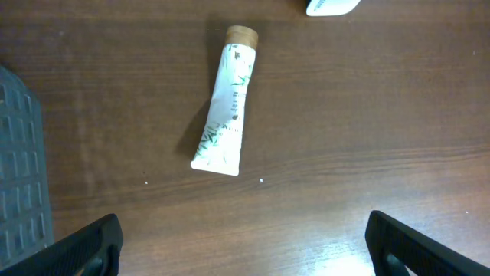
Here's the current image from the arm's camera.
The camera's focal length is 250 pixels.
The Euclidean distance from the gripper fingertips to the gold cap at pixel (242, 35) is thirty-one centimetres.
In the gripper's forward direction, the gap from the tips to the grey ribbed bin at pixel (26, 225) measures twelve centimetres.
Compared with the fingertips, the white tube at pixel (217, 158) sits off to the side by four centimetres to the left.
